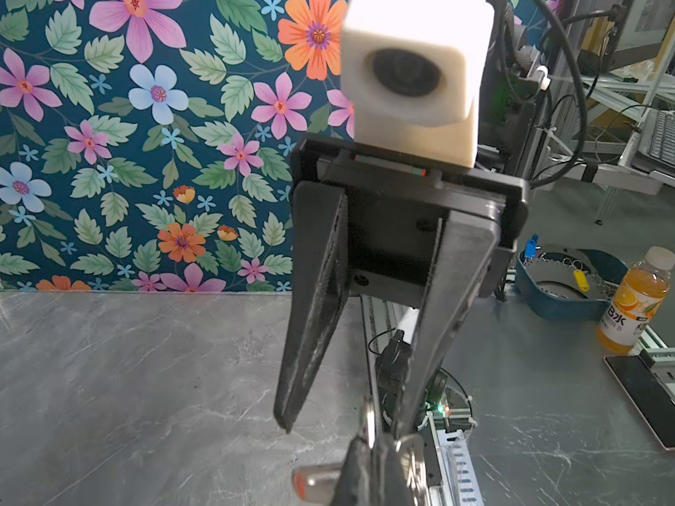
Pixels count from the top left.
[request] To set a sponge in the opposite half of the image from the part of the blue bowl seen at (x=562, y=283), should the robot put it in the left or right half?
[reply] left
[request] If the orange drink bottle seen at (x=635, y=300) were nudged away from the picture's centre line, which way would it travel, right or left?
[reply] right
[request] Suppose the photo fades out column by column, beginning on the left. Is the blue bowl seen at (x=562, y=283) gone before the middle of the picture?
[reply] no
